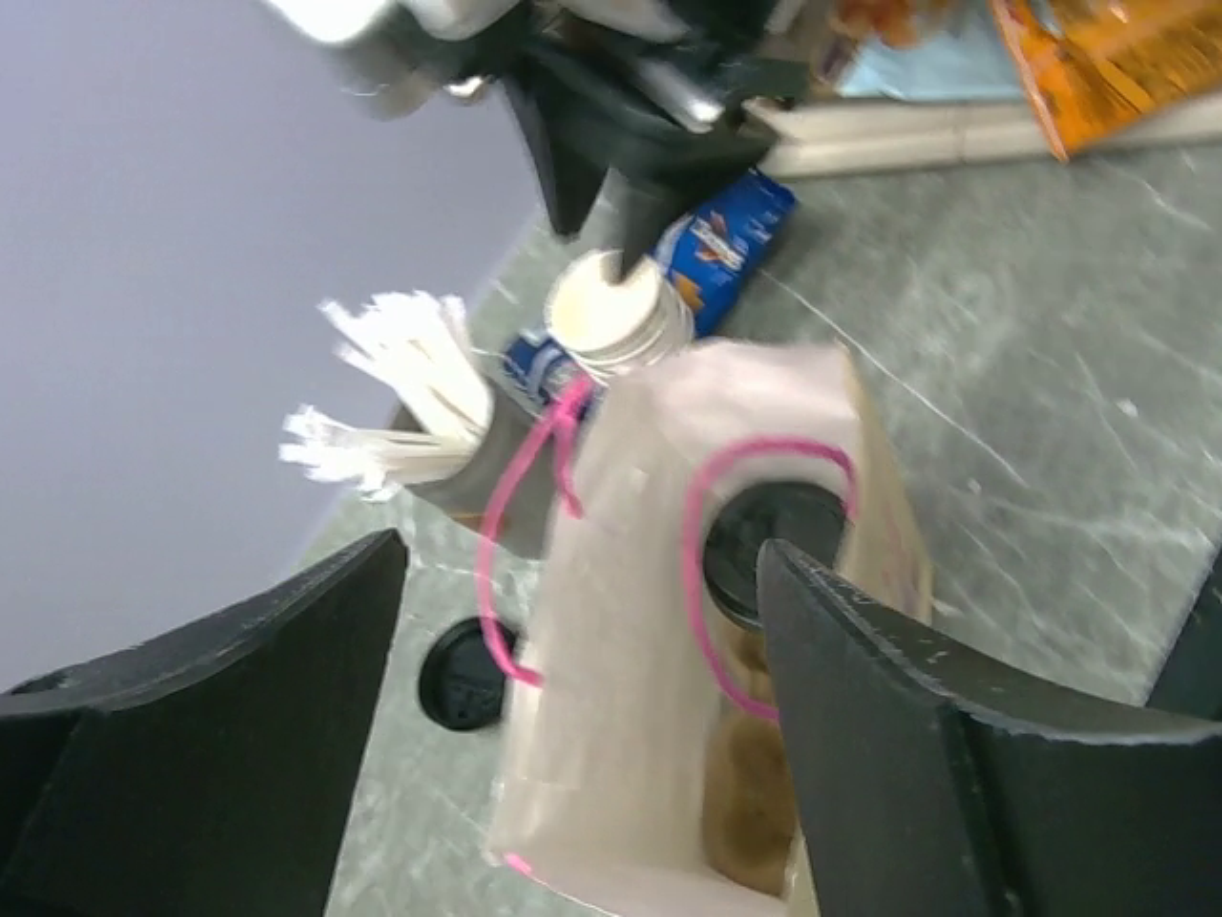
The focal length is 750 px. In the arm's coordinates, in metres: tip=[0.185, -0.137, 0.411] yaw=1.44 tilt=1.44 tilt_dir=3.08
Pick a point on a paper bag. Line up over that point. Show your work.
Paper bag: pixel (596, 816)
Where the gripper would land: (897, 796)
Offset right in the image ~ -0.106 m
Offset up in the image ~ -0.025 m
Image right, in the arm's axes = (cos(yaw), sin(yaw)) = (cos(1.44), sin(1.44)) = (0.130, 0.991)
Image up, in the arm's axes = (-sin(yaw), cos(yaw)) = (-0.991, 0.130)
Move = offset right * image right + offset up * image up = -0.106 * (0.130, 0.991) + (-0.025) * (-0.991, 0.130) = (0.011, -0.108) m
New position = tip + move = (0.185, -0.137) + (0.011, -0.108) = (0.196, -0.245) m
Length of the move = sqrt(0.011**2 + (-0.108)**2) = 0.109 m
Lined up before moving (within 0.02 m)? 0.109 >= 0.02, so no
